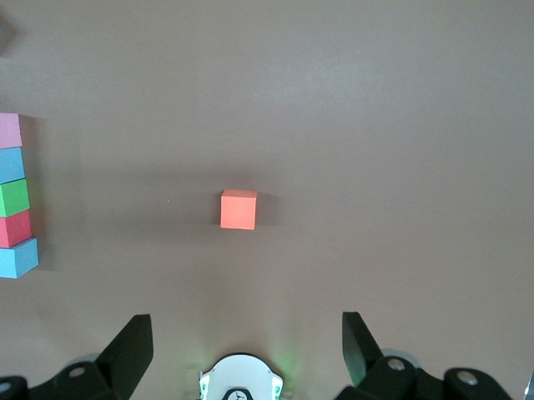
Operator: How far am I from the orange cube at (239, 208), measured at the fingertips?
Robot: approx. 16.6 inches
